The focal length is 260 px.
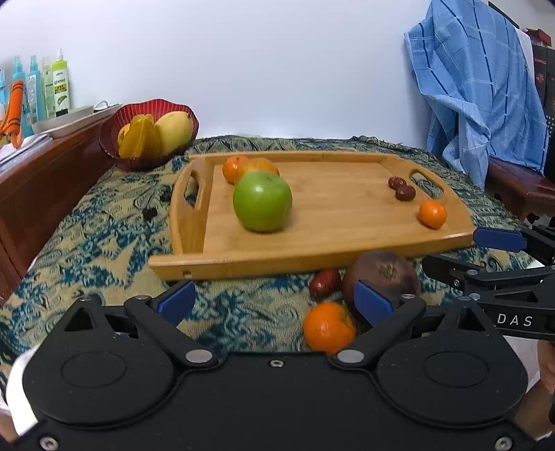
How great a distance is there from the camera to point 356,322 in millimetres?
190

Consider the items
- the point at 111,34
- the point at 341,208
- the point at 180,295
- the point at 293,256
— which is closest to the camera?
the point at 180,295

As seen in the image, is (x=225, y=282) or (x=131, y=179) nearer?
(x=225, y=282)

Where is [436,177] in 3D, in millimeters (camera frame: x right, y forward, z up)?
(249, 343, 64)

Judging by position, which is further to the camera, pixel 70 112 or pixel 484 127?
pixel 484 127

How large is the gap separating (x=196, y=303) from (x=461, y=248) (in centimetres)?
31.0

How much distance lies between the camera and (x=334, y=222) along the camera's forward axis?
11.40 inches

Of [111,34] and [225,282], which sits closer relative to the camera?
[225,282]

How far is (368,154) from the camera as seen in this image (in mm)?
455

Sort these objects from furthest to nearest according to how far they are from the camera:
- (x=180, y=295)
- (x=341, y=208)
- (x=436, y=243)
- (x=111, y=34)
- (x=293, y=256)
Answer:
(x=111, y=34)
(x=341, y=208)
(x=436, y=243)
(x=293, y=256)
(x=180, y=295)

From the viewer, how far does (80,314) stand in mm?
72

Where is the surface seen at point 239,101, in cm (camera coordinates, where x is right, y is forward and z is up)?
(-10.5, 68.1, 33.3)

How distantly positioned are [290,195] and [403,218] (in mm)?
156

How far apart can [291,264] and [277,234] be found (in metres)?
0.05

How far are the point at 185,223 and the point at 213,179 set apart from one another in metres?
0.14

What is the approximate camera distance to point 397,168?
0.42 meters

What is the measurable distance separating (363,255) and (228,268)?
11.3cm

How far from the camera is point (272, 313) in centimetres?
19.7

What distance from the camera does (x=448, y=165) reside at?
73.4 cm

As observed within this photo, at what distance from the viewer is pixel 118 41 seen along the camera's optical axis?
1.684ft

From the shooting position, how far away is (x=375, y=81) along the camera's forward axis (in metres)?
0.69

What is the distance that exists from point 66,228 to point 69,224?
1.3cm

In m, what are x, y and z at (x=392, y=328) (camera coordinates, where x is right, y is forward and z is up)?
(0.038, 0.072, -0.035)
